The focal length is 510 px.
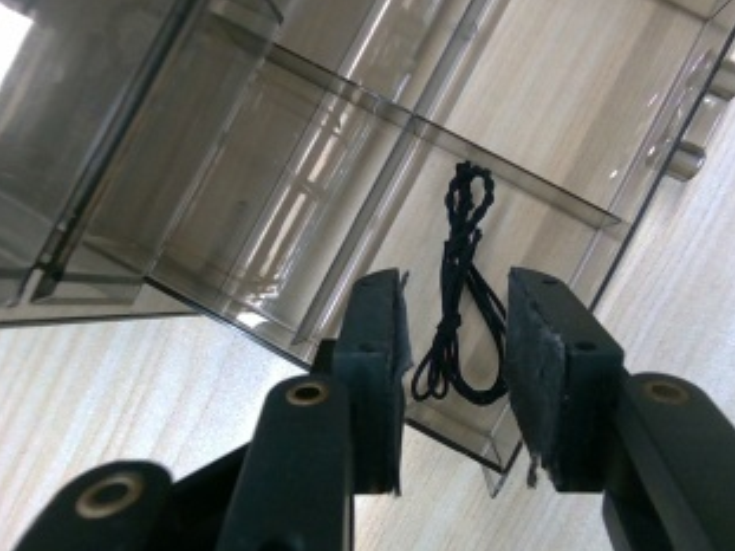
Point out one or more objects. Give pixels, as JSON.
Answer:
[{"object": "black looped cord", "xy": [457, 244]}]

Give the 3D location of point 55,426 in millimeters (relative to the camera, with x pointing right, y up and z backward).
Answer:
(-103, -51, -180)

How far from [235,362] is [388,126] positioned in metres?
0.090

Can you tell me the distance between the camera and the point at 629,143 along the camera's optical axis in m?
0.149

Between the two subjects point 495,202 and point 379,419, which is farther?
point 495,202

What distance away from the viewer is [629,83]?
0.490 ft

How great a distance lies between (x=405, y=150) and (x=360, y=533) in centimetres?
12.1

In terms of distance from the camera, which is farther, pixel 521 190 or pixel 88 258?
pixel 521 190

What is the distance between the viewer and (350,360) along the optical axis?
7.1 centimetres

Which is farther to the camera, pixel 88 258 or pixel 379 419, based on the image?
pixel 88 258

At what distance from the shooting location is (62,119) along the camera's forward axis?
0.301ft

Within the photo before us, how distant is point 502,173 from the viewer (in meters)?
0.155

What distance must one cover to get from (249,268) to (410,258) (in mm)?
52

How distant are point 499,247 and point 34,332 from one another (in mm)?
157

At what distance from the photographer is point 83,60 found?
90mm

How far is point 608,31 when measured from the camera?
0.493 ft

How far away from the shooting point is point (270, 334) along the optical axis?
16.7 cm

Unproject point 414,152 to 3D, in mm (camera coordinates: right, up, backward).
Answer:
(15, 38, -160)
